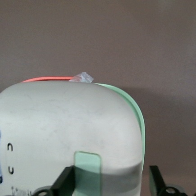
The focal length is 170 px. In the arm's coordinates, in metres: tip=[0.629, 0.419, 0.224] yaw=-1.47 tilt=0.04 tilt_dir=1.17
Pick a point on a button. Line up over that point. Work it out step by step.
Button: at (87, 176)
Going straight down, the gripper lands at: (113, 168)
Gap right in the image ≈ -0.019 m
Gap up in the image ≈ 0.000 m
Image right, in the arm's axes = (cos(yaw), sin(yaw)) = (cos(-1.47), sin(-1.47)) = (0.101, -0.995)
Image up, in the arm's axes = (-sin(yaw), cos(yaw)) = (0.995, 0.101)
Move = gap right · image right + gap up · image up = -0.019 · (0.101, -0.995) + 0.000 · (0.995, 0.101) = (-0.002, 0.019) m
New position = tip + move = (0.629, 0.419) + (-0.002, 0.019) = (0.627, 0.438) m
Distance to move = √((-0.002)² + 0.019²) = 0.019 m
Lined up before the move (within 0.02 m)? 0.019 < 0.02, so yes
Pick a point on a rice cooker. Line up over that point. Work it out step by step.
Rice cooker: at (64, 144)
Going straight down, the gripper lands at: (113, 168)
Gap right in the image ≈ -0.039 m
Gap up in the image ≈ 0.026 m
Image right, in the arm's axes = (cos(yaw), sin(yaw)) = (cos(-1.47), sin(-1.47)) = (0.101, -0.995)
Image up, in the arm's axes = (-sin(yaw), cos(yaw)) = (0.995, 0.101)
Move = gap right · image right + gap up · image up = -0.039 · (0.101, -0.995) + 0.026 · (0.995, 0.101) = (0.022, 0.041) m
New position = tip + move = (0.629, 0.419) + (0.022, 0.041) = (0.651, 0.460) m
Distance to move = √(0.022² + 0.041²) = 0.047 m
Lined up before the move (within 0.02 m)? 0.047 ≥ 0.02, so no
